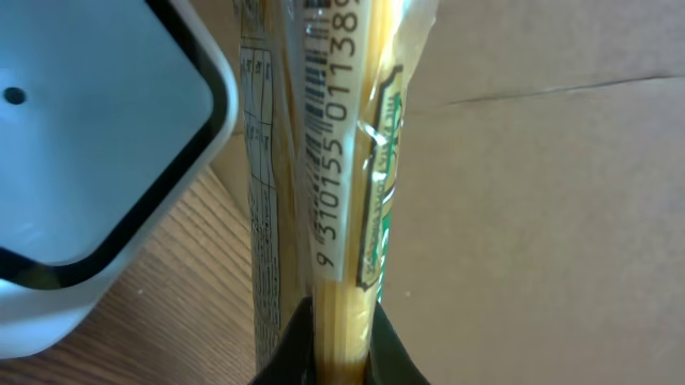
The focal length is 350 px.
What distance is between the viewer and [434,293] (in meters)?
0.320

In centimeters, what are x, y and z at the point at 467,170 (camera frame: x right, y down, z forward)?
(7.8, -1.2, 21.2)

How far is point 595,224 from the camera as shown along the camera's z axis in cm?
21.8

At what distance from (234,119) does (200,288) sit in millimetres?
143

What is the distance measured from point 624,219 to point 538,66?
0.123 m

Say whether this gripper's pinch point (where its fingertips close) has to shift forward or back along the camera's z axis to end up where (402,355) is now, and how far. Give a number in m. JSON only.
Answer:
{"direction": "back", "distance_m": 0.032}

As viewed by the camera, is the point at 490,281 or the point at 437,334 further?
the point at 437,334

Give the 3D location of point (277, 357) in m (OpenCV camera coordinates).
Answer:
(-0.011, 0.030, 0.062)

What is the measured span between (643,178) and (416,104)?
0.131m

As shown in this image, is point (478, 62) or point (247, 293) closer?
point (478, 62)

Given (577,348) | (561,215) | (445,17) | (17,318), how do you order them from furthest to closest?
(577,348)
(561,215)
(445,17)
(17,318)

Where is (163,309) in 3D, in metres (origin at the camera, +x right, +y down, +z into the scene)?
(-0.102, 0.069, 0.200)

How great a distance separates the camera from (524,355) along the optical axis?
0.367 metres

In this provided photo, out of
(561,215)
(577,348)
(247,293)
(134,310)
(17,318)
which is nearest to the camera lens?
(17,318)

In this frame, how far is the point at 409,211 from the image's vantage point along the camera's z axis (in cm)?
25.0

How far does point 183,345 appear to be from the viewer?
21.1cm

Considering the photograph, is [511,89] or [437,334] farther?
[437,334]

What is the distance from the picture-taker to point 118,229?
0.105m

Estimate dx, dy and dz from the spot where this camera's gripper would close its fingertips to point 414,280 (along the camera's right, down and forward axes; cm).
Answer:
(6.8, 4.6, 21.8)

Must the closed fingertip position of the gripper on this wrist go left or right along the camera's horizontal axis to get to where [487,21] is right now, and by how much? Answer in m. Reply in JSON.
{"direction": "right", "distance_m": 0.066}

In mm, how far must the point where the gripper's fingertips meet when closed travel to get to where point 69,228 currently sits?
78

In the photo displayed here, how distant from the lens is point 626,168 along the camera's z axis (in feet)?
0.612

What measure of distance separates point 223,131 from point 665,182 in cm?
22.9

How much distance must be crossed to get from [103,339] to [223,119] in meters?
0.130

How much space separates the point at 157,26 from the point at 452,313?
33.5cm

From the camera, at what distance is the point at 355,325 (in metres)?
0.063

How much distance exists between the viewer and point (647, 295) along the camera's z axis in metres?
0.255
